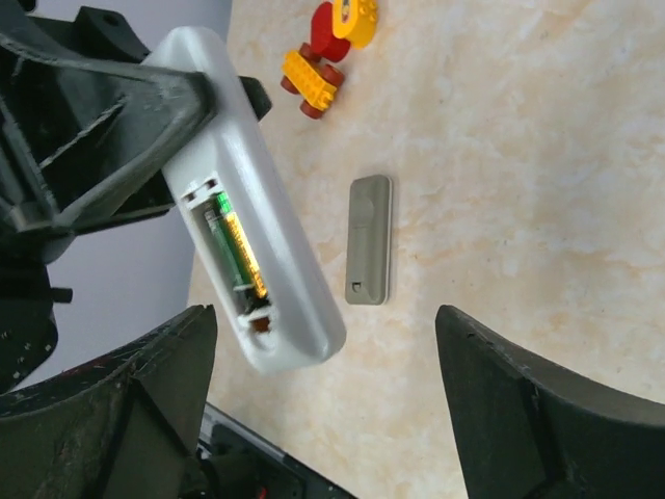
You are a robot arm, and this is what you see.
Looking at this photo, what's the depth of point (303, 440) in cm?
51.0
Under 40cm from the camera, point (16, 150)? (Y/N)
Y
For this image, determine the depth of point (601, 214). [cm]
31.9
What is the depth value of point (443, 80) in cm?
43.4
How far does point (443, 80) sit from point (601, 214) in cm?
19.9
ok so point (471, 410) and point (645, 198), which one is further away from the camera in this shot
point (645, 198)
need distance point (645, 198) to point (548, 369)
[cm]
27.5
